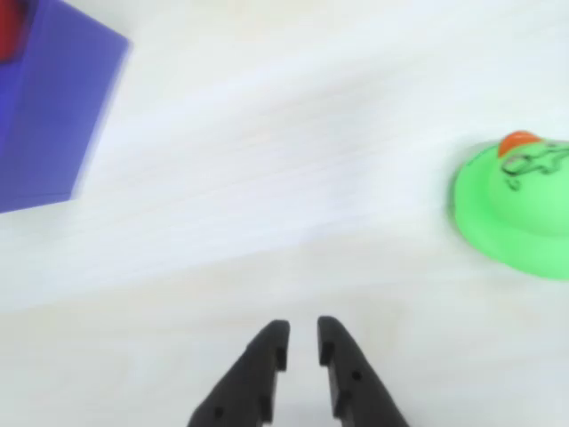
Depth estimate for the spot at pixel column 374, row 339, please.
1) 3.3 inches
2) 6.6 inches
2) 6.6 inches
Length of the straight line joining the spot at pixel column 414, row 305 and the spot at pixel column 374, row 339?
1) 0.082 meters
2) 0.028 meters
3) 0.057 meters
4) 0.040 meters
2) 0.028 meters
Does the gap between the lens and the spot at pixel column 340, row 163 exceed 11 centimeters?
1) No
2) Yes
2) Yes
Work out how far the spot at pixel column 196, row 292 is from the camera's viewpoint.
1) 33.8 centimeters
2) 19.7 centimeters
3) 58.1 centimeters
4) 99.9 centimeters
2) 19.7 centimeters
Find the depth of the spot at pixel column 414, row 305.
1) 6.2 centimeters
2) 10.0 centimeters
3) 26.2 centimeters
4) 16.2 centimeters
4) 16.2 centimeters
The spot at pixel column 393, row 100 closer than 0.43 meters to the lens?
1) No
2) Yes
2) Yes
